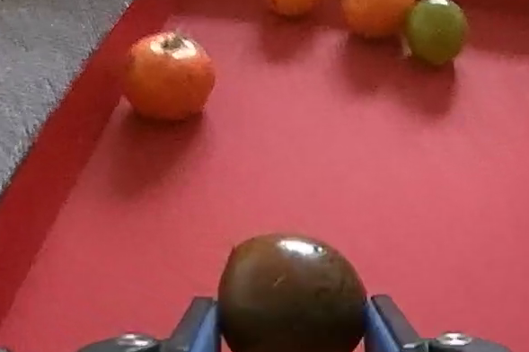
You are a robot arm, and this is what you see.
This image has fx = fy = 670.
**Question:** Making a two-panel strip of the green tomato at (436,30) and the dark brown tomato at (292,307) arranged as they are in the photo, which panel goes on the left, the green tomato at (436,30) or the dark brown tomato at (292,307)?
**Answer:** the dark brown tomato

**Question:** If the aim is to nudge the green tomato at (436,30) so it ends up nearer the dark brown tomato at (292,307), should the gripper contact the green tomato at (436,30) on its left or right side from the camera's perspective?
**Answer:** right

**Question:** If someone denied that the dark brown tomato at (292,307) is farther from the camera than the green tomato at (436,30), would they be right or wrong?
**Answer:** right

